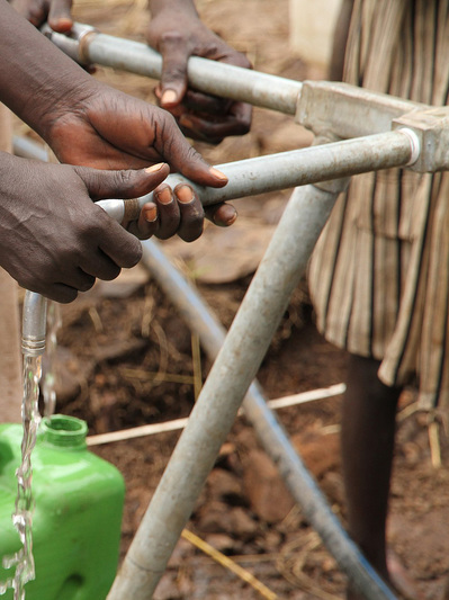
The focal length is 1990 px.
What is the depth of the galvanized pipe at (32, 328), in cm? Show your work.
Opposite edges: (35, 292), (32, 357)
Actual size ≈ 5.6 cm
Size in pixels = √((35 - 32)² + (357 - 292)²) = 65 px
Depth = focal length · actual size / size in pixels = 1990 · 5.6 / 65 = 171.4 cm
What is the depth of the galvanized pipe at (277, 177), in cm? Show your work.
Opposite edges: (102, 209), (419, 142)
Actual size ≈ 28.5 cm
Size in pixels = √((419 - 102)² + (209 - 142)²) = 324 px
Depth = focal length · actual size / size in pixels = 1990 · 28.5 / 324 = 175.0 cm
